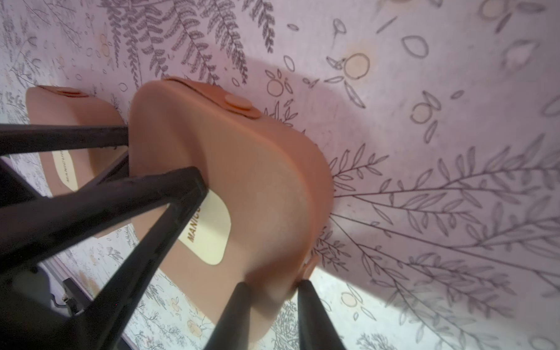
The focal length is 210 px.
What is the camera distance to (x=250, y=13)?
0.090 m

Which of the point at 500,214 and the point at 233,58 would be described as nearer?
the point at 500,214

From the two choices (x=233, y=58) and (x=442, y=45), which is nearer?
(x=442, y=45)

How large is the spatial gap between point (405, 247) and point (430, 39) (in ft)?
0.224

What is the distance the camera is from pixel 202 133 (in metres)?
0.086

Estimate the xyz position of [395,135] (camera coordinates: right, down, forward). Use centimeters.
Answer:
(4.1, -1.3, 7.7)

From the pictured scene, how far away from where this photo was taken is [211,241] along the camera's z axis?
10.0 centimetres

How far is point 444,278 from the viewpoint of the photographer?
0.081 metres

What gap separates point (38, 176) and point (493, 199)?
0.487 meters

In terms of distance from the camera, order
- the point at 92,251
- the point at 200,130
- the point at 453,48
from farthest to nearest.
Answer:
the point at 92,251
the point at 200,130
the point at 453,48

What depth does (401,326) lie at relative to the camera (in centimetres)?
9.4

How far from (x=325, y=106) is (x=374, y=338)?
10.4 cm

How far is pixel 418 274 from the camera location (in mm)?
85

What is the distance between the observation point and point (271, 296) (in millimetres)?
89

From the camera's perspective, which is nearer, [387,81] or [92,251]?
[387,81]

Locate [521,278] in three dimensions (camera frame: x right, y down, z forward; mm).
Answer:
(78, 31, 71)

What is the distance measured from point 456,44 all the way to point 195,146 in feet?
0.312

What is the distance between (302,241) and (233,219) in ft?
0.103

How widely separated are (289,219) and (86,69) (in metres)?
0.204

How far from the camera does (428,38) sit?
6.6cm

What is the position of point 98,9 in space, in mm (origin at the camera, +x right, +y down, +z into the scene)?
(-122, -104, 138)

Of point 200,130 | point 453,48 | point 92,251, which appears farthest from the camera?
point 92,251

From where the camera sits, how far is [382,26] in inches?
2.79
